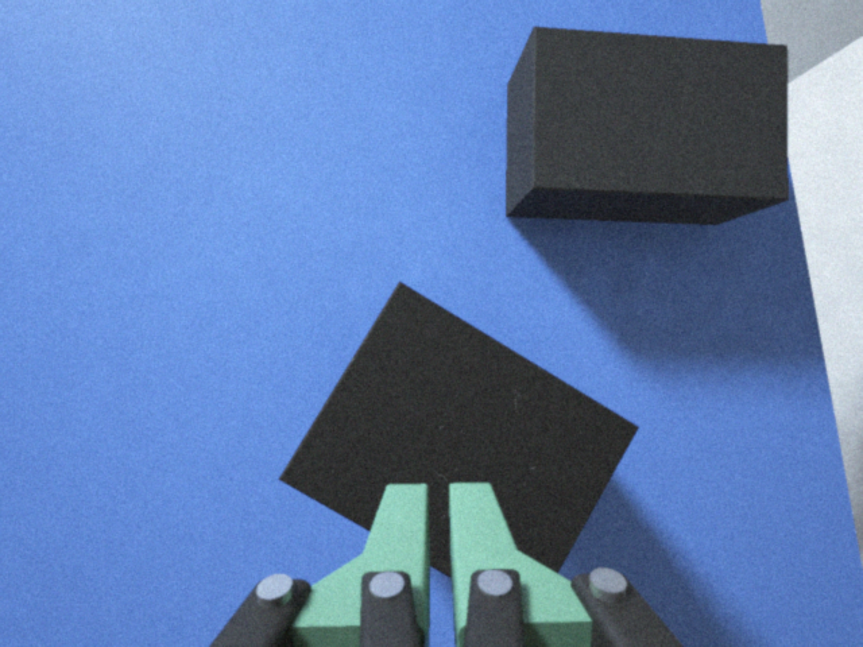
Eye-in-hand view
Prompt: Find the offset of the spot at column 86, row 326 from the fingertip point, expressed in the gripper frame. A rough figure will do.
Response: 17 cm to the left; 1 cm up; 14 cm forward

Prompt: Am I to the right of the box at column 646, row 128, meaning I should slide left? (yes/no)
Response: No

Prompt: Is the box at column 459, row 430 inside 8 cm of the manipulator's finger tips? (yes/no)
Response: Yes

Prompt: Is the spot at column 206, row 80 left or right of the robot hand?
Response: Left

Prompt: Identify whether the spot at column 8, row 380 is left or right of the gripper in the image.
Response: Left

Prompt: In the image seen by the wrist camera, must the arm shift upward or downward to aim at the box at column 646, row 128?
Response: Up

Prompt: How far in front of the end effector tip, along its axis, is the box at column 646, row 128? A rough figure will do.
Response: 13 cm

